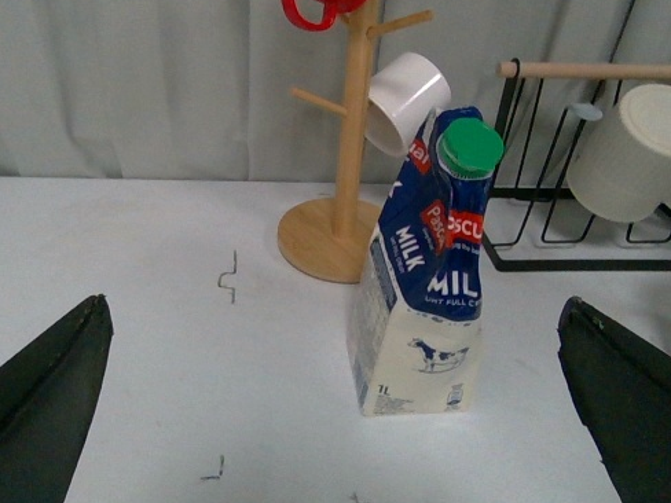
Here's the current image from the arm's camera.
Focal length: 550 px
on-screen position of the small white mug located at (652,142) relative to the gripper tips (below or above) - above
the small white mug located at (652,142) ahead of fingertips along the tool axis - 29.3 centimetres
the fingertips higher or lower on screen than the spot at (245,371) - higher
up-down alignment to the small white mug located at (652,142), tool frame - down by 10.7 centimetres
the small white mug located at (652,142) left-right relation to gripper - right
